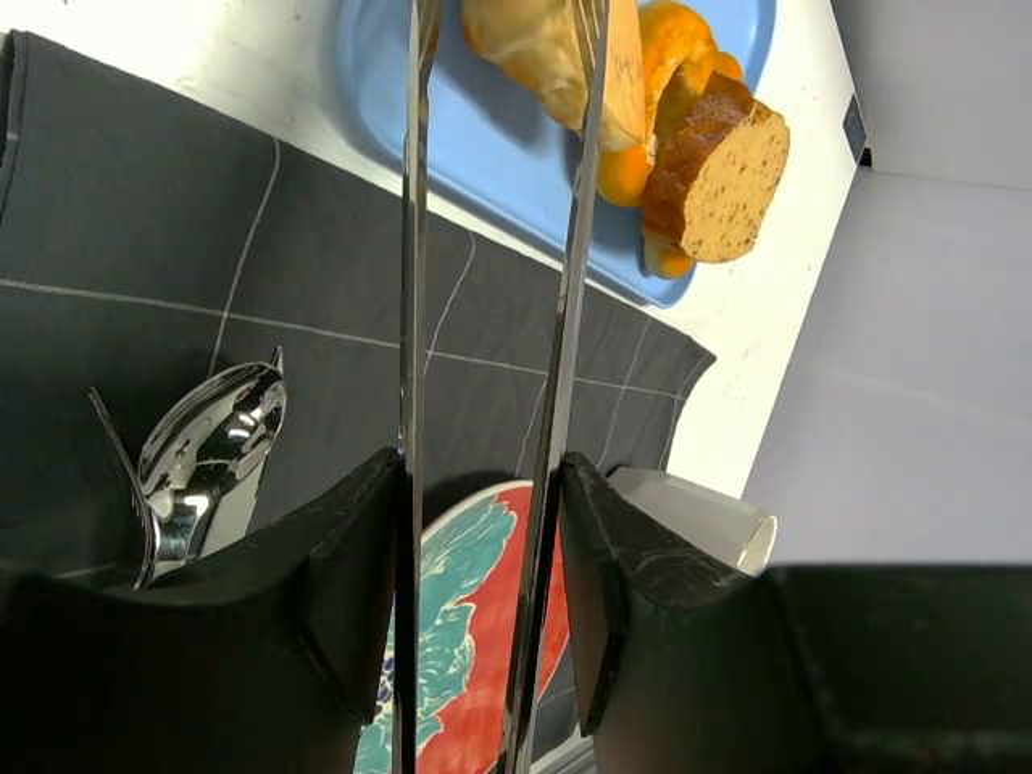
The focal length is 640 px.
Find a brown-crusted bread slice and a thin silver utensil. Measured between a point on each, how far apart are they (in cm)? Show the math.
Brown-crusted bread slice: at (711, 186), depth: about 31.3 cm
Thin silver utensil: at (539, 576), depth: about 13.5 cm
Gap across the image: about 17.1 cm
Depth gap = 31.3 - 13.5 = 17.8 cm
Total distance = sqrt(gap across the image^2 + depth gap^2) = sqrt(17.1^2 + 17.8^2) = 24.7 cm
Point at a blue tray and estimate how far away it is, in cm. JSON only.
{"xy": [503, 160], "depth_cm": 28.3}
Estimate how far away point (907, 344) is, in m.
0.748
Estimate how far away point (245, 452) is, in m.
0.208
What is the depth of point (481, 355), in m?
0.314
